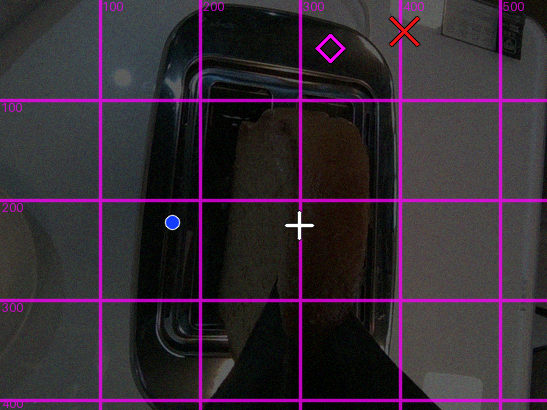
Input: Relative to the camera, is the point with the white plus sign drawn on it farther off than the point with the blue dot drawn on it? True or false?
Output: false
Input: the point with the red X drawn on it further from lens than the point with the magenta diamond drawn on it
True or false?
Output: true
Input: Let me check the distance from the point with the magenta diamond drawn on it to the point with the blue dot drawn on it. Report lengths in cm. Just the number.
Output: 14.7
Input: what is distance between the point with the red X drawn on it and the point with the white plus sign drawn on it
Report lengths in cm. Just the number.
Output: 49.9
